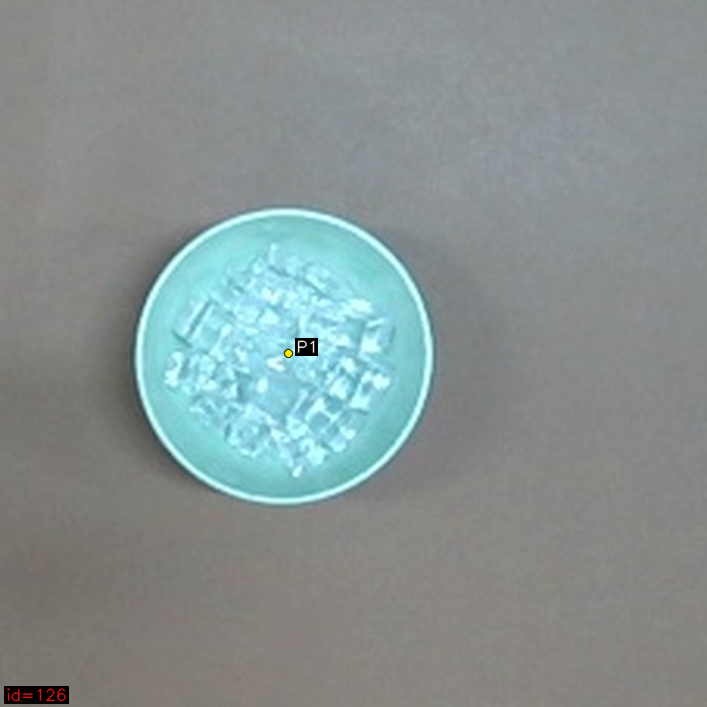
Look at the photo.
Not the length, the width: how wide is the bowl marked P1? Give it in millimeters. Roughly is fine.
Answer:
140
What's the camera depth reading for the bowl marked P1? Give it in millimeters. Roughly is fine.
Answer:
584
